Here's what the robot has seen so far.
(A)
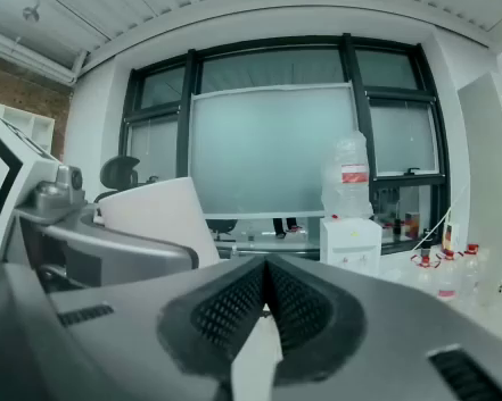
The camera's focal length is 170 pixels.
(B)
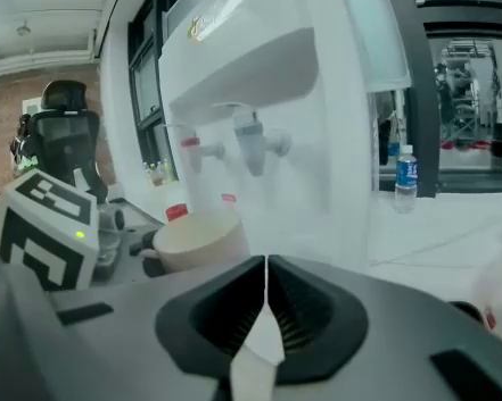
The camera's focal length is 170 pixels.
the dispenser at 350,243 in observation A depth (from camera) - 0.79 metres
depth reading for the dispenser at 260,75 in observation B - 0.13 metres
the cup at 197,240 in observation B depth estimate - 0.15 metres
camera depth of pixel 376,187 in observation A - 1.21 metres
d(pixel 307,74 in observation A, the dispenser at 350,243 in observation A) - 1.56 metres
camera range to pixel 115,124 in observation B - 1.65 metres
